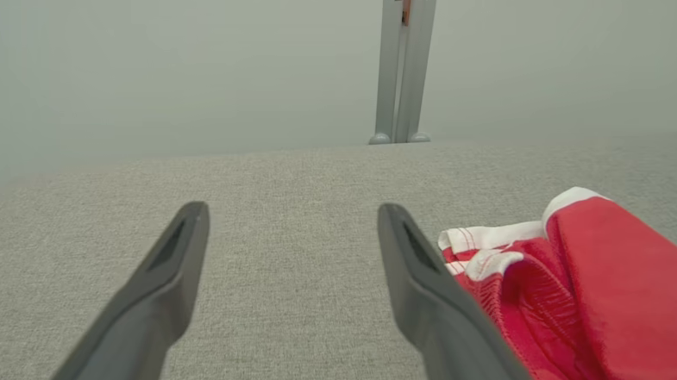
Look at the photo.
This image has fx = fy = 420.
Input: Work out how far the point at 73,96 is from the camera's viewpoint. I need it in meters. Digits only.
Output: 0.665
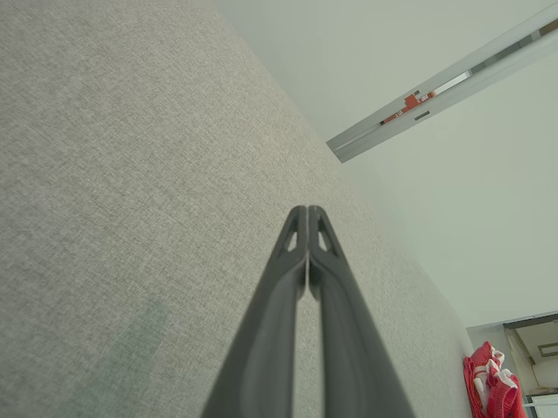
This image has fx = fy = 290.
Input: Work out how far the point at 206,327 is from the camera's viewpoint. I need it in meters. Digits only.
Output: 0.175
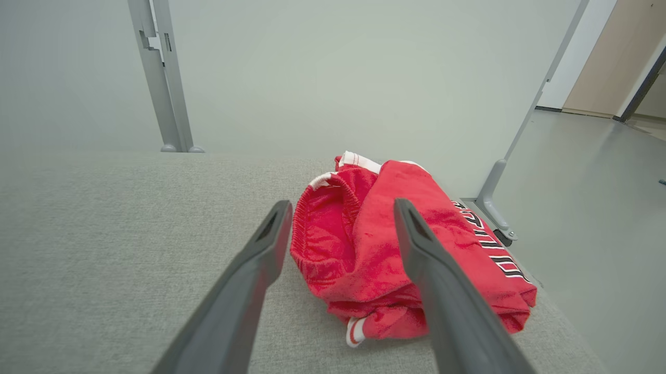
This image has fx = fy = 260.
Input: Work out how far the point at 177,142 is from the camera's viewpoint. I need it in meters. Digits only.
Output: 0.670
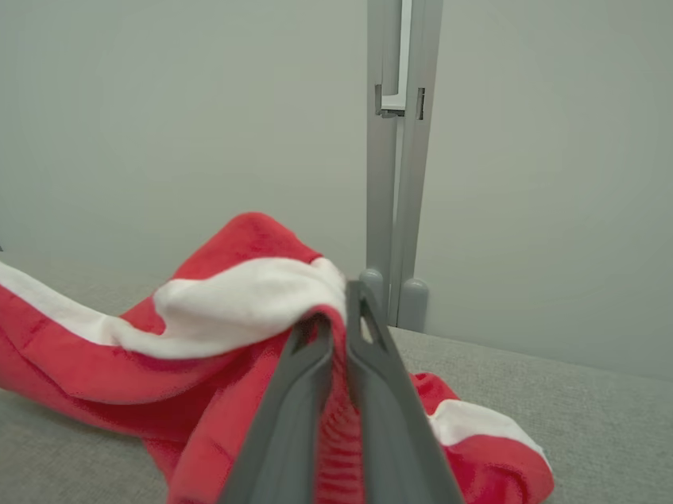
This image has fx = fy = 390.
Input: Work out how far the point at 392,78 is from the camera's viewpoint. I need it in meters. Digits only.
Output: 0.462
